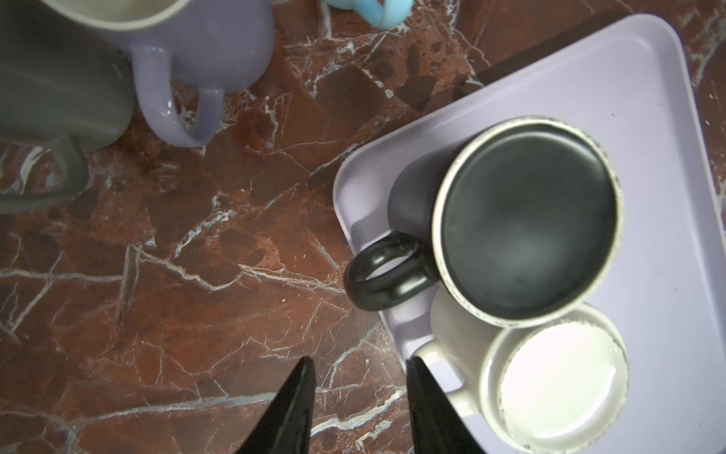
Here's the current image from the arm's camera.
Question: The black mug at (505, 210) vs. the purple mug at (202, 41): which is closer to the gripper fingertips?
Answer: The black mug.

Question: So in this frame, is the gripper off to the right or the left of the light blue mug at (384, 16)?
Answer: Left.

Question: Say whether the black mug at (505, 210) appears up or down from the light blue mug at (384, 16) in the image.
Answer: Down.

